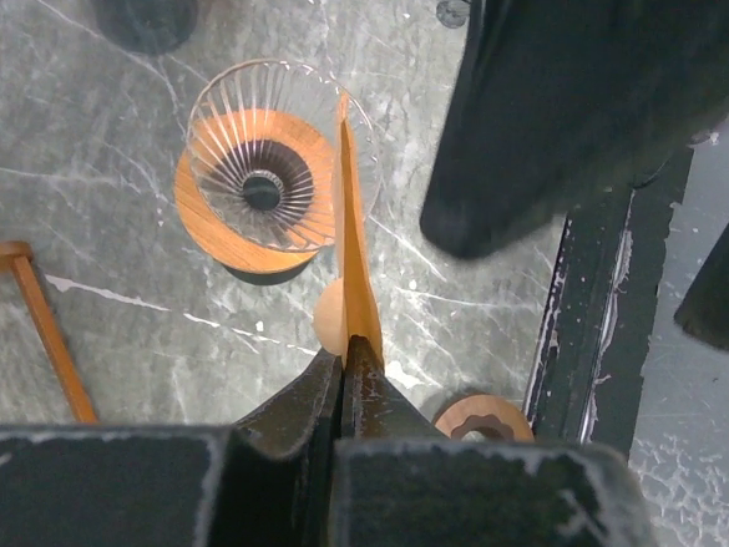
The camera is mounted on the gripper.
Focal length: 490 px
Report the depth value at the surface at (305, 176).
29.6 centimetres
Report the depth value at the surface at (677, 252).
50.4 centimetres
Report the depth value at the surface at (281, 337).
42.4 centimetres
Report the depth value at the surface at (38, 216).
40.2 centimetres
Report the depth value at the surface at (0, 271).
38.8 centimetres
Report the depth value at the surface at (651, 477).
46.7 centimetres
